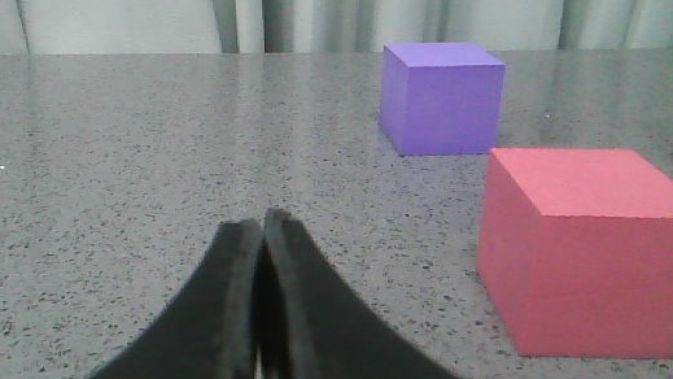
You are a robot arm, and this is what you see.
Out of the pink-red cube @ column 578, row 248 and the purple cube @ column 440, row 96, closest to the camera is the pink-red cube.
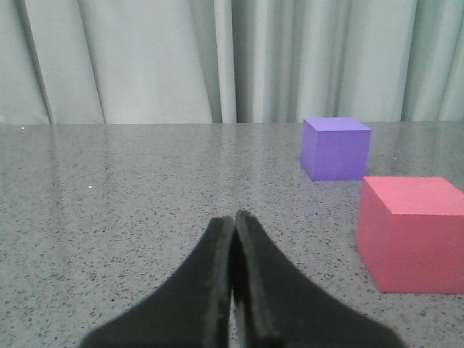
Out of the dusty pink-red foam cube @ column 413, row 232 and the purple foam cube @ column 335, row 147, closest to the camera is the dusty pink-red foam cube.
